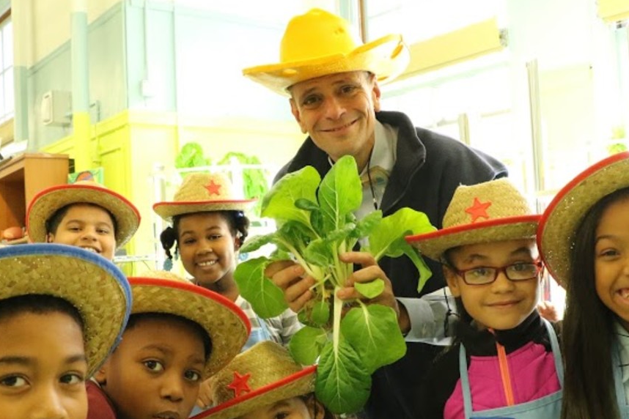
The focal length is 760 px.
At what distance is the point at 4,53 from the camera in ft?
29.3

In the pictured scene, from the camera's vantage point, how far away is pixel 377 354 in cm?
141

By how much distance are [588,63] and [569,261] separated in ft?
10.8

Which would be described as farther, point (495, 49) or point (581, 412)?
point (495, 49)

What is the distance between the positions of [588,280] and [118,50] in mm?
5160

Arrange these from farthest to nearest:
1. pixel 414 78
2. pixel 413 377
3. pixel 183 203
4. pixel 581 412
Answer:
pixel 414 78 → pixel 183 203 → pixel 413 377 → pixel 581 412

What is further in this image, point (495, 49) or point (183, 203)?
point (495, 49)

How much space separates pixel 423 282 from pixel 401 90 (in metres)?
4.40

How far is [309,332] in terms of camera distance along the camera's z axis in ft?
5.05

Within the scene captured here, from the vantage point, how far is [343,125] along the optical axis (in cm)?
203

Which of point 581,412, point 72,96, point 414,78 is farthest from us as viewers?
point 72,96

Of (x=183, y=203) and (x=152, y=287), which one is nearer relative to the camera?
(x=152, y=287)

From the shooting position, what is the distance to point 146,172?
18.9ft

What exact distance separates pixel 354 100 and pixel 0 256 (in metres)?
1.24

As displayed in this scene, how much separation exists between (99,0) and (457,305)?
5369 millimetres

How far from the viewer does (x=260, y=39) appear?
6.42m

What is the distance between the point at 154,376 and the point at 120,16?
5012mm

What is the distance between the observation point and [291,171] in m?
2.27

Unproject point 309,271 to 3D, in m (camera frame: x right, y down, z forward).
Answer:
(-0.01, 0.13, 1.54)

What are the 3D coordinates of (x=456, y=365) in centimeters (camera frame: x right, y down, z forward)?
(30, 33, 156)

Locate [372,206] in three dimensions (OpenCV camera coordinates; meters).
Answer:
(0.16, -0.01, 2.10)

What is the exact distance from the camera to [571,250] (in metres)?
1.49

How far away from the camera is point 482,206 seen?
1530mm
